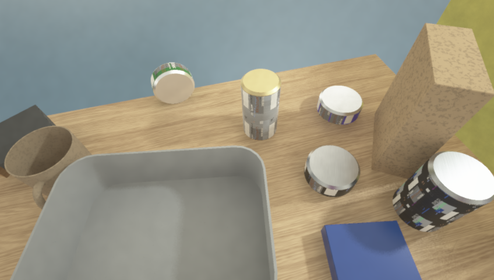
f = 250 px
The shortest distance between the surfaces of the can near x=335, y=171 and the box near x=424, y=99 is 0.034 m.
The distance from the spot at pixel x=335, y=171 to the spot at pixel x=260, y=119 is 0.149 m.
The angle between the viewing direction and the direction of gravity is 37°.
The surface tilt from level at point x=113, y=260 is 0°.
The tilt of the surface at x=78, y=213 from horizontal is 90°.
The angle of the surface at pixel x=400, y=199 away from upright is 0°.
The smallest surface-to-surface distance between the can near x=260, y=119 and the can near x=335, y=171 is 0.082 m.
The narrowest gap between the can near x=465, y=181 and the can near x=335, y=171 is 0.059 m.
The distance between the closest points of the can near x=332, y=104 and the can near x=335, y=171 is 0.074 m.
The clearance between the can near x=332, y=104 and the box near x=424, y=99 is 0.031 m.
